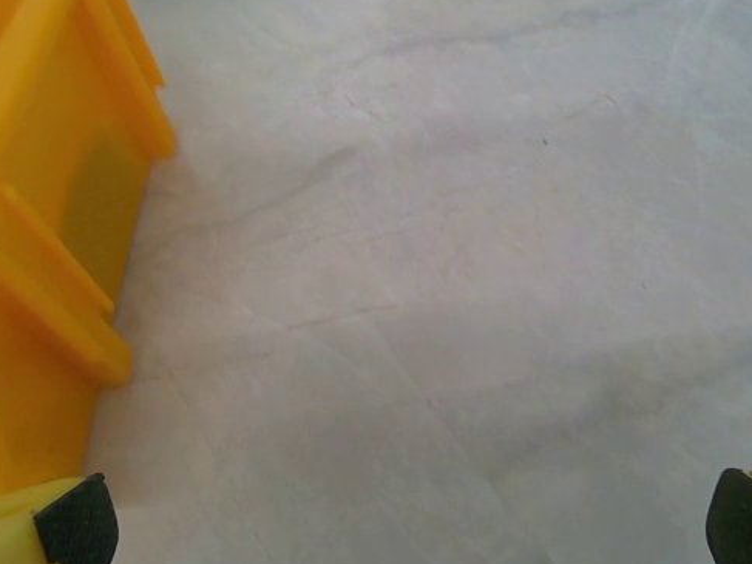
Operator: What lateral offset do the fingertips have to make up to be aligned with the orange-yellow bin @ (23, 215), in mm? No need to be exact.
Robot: 82 millimetres left.
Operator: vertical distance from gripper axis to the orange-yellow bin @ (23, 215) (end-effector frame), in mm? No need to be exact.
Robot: 28 millimetres up.
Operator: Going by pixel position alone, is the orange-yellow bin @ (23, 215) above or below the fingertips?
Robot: Above.
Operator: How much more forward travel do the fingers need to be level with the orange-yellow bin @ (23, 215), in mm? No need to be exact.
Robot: 53 millimetres.
